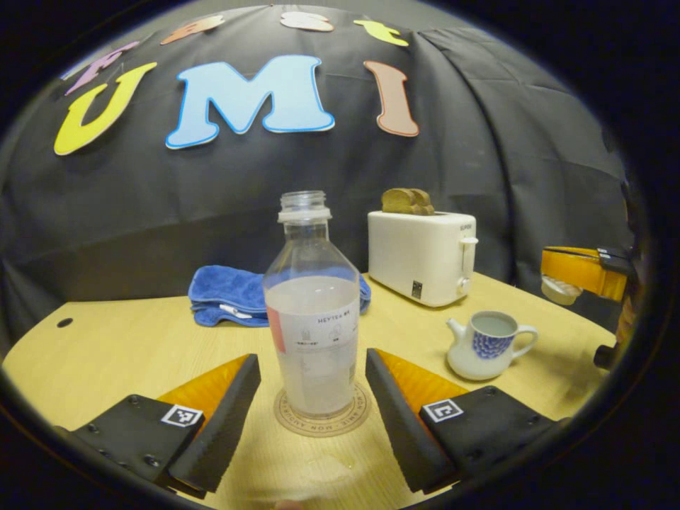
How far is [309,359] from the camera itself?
12.9 centimetres

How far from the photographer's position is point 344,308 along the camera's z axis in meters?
0.130

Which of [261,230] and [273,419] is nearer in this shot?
[273,419]

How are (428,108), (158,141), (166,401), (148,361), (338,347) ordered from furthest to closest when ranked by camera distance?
1. (428,108)
2. (158,141)
3. (148,361)
4. (338,347)
5. (166,401)

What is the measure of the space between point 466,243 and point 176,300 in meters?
0.608

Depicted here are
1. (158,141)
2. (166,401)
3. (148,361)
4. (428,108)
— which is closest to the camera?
(166,401)

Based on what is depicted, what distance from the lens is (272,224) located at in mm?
466

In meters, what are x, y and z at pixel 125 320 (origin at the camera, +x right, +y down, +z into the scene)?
(-0.438, 0.156, 0.290)

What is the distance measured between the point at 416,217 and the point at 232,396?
15.28 inches

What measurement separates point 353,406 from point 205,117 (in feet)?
2.090

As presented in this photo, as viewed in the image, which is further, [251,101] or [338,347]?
[251,101]

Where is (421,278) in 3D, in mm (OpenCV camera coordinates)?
(146, 45, 386)

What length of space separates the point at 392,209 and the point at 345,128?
25.5 cm

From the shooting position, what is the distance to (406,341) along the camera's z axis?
0.965 ft

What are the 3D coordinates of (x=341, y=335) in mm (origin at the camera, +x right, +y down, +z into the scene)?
(2, 56, 131)

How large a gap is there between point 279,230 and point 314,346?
15.32 inches

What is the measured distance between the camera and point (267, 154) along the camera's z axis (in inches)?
16.91

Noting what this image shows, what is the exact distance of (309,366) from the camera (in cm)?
13.1

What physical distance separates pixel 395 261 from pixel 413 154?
0.295 meters

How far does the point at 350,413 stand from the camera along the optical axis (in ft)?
0.545

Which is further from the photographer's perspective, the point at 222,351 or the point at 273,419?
the point at 222,351

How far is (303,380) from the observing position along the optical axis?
13.6cm

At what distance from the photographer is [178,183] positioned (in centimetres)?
37.7
